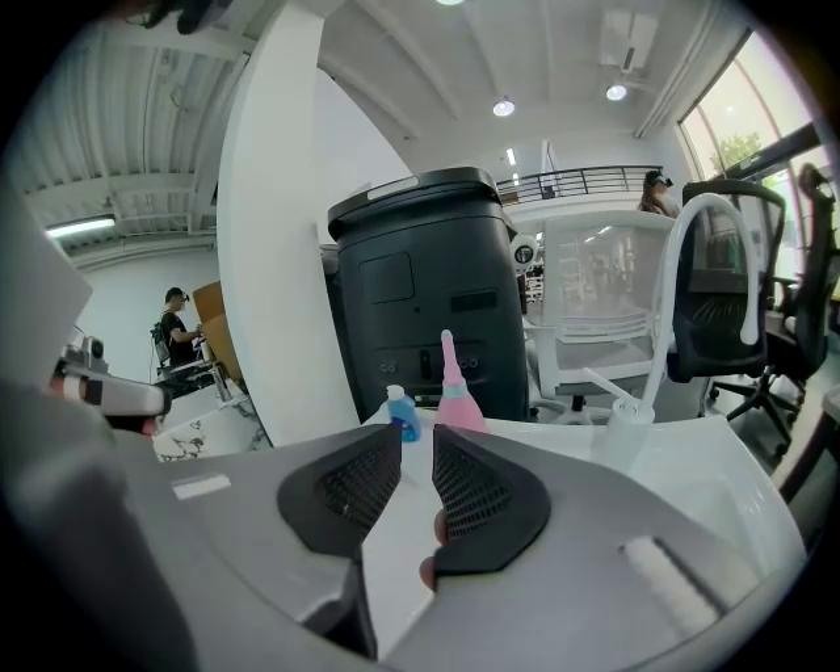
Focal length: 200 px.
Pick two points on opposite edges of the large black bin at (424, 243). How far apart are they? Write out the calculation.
Actual span ≈ 51.0 cm
Edges: (343, 309), (517, 290)
Span in pixels = √((517 − 343)² + (309 − 290)²) = 175 px
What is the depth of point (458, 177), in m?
0.381
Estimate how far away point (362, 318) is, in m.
0.569
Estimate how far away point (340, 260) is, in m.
0.582
